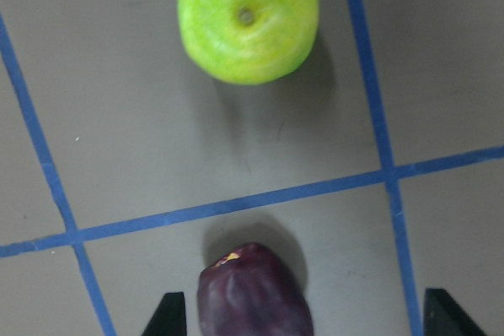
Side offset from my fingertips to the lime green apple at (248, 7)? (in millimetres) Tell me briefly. Estimate: 25 millimeters left.
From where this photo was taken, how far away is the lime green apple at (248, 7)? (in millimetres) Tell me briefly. Somewhere near 200 millimeters.
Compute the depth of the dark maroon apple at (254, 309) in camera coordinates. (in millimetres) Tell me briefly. Around 244 millimeters.
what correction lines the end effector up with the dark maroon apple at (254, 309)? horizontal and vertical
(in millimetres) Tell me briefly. 24 millimeters left and 46 millimeters down.
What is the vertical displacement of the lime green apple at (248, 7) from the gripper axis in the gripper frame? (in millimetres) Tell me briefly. 129 millimeters up in the tool frame.
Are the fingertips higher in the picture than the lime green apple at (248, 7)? No.
